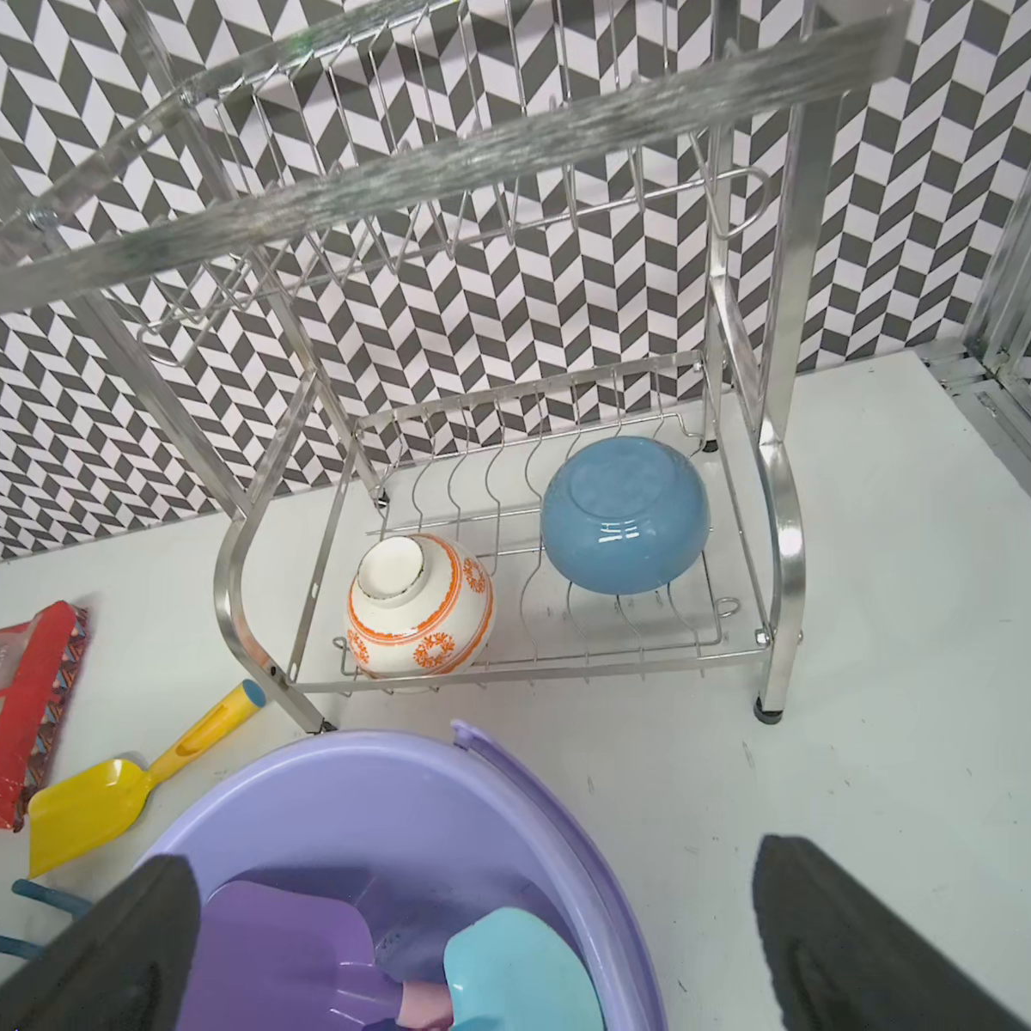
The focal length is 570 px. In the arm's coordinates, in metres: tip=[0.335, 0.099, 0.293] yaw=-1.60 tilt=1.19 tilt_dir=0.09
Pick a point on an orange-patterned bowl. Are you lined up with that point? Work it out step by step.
Orange-patterned bowl: pixel (420, 595)
Going straight down, the gripper lands at: (567, 983)
Error right in the image: about -0.069 m
Error up in the image: about 0.189 m
Image right, in the arm's axes = (cos(yaw), sin(yaw)) = (cos(-1.60), sin(-1.60)) = (-0.029, -1.000)
Image up, in the arm's axes = (-sin(yaw), cos(yaw)) = (1.000, -0.029)
Move = error right * image right + error up * image up = -0.069 * (-0.029, -1.000) + 0.189 * (1.000, -0.029) = (0.191, 0.064) m
Goal = tip + move = (0.335, 0.099) + (0.191, 0.064) = (0.526, 0.163) m
Length of the move = sqrt(0.191^2 + 0.064^2) = 0.201 m
Lined up (within 0.02 m)? 0.201 >= 0.02, so no
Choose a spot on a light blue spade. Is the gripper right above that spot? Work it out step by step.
Light blue spade: pixel (517, 975)
Going straight down, the gripper lands at: (567, 983)
Error right in the image: about -0.021 m
Error up in the image: about 0.004 m
Image right, in the arm's axes = (cos(yaw), sin(yaw)) = (cos(-1.60), sin(-1.60)) = (-0.029, -1.000)
Image up, in the arm's axes = (-sin(yaw), cos(yaw)) = (1.000, -0.029)
Move = error right * image right + error up * image up = -0.021 * (-0.029, -1.000) + 0.004 * (1.000, -0.029) = (0.005, 0.021) m
Goal = tip + move = (0.335, 0.099) + (0.005, 0.021) = (0.340, 0.120) m
Length of the move = sqrt(0.005^2 + 0.021^2) = 0.022 m
Lined up (within 0.02 m)? 0.022 >= 0.02, so no
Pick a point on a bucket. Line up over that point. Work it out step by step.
Bucket: pixel (403, 825)
Going straight down, the gripper lands at: (567, 983)
Error right in the image: about -0.071 m
Error up in the image: about 0.059 m
Image right, in the arm's axes = (cos(yaw), sin(yaw)) = (cos(-1.60), sin(-1.60)) = (-0.029, -1.000)
Image up, in the arm's axes = (-sin(yaw), cos(yaw)) = (1.000, -0.029)
Move = error right * image right + error up * image up = -0.071 * (-0.029, -1.000) + 0.059 * (1.000, -0.029) = (0.061, 0.069) m
Goal = tip + move = (0.335, 0.099) + (0.061, 0.069) = (0.396, 0.168) m
Length of the move = sqrt(0.061^2 + 0.069^2) = 0.092 m
Lined up already (within 0.02 m)? 0.092 >= 0.02, so no
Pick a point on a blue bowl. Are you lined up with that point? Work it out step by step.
Blue bowl: pixel (626, 503)
Going straight down, the gripper lands at: (567, 983)
Error right in the image: about 0.066 m
Error up in the image: about 0.231 m
Image right, in the arm's axes = (cos(yaw), sin(yaw)) = (cos(-1.60), sin(-1.60)) = (-0.029, -1.000)
Image up, in the arm's axes = (-sin(yaw), cos(yaw)) = (1.000, -0.029)
Move = error right * image right + error up * image up = 0.066 * (-0.029, -1.000) + 0.231 * (1.000, -0.029) = (0.229, -0.073) m
Goal = tip + move = (0.335, 0.099) + (0.229, -0.073) = (0.564, 0.026) m
Length of the move = sqrt(0.229^2 + (-0.073)^2) = 0.240 m
Lined up (within 0.02 m)? 0.240 >= 0.02, so no
